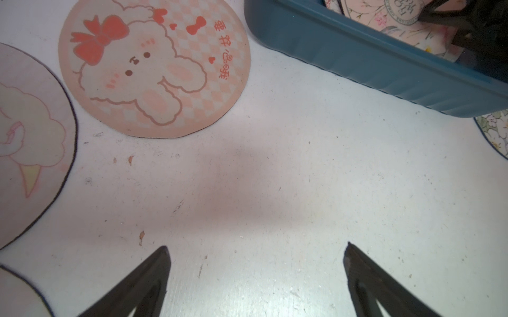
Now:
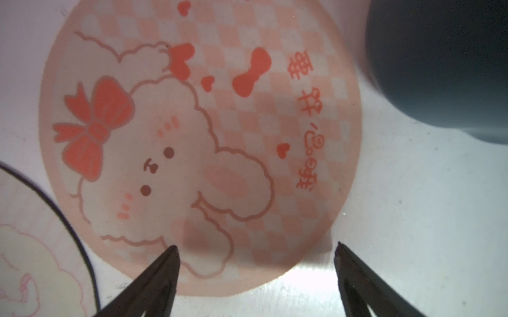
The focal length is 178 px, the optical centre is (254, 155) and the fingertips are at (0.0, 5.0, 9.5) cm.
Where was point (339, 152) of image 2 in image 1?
[240, 63]
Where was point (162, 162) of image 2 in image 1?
[142, 59]
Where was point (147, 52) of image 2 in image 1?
[141, 9]
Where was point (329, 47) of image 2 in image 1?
[233, 21]
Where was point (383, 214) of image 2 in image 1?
[264, 95]
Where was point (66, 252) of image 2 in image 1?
[60, 108]
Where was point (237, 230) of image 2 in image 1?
[185, 97]
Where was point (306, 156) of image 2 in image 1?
[223, 63]
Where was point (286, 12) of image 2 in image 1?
[213, 5]
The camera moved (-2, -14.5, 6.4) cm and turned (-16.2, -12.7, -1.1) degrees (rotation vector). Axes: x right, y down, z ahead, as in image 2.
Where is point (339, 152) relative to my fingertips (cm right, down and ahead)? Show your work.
Match in image 1: (240, 63)
Lens distortion: small
With the camera's turn undone = (240, 63) rotated by (16.2, 12.7, 1.1) degrees = (284, -15)
Shift in y = -15 - 152 = -167 px
Pixels from centre = -15 - 155 = -170 px
Depth = (focal length · move down - pixels from centre · move ahead) / shift = (178 · (-14.5) - (-170) · 6.4) / (-167) = (-2581 - (-1088)) / (-167) = -1493 / (-167) = 8.9 cm
Right of the camera = (x - centre x) · depth / focal length = (339 - 254) · 8.9 / 178 = 4.2 cm
Down from the camera = (y - centre y) · depth / focal length = (152 - 155) · 8.9 / 178 = -0.2 cm
Offset = (right, down, depth) - fingertips = (4.2, -0.2, 8.9) - (0.0, 5.0, 9.5) = (4.2, -5.2, -0.6) cm
Between the fingers? no
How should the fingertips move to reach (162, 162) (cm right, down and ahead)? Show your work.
Match in image 1: (142, 59)
Lens distortion: small
With the camera's turn undone = (142, 59) rotated by (16.2, 12.7, 1.1) degrees = (177, -4)
Shift in y = -4 - 162 = -166 px
Pixels from centre = -4 - 155 = -159 px
Depth = (focal length · move down - pixels from centre · move ahead) / shift = (178 · (-14.5) - (-159) · 6.4) / (-166) = (-2581 - (-1017.6)) / (-166) = -1563.4 / (-166) = 9.4 cm
Right of the camera = (x - centre x) · depth / focal length = (162 - 254) · 9.4 / 178 = -4.9 cm
Down from the camera = (y - centre y) · depth / focal length = (162 - 155) · 9.4 / 178 = 0.4 cm
Offset = (right, down, depth) - fingertips = (-4.9, 0.4, 9.4) - (0.0, 5.0, 9.5) = (-4.9, -4.6, -0.1) cm
Between the fingers? no
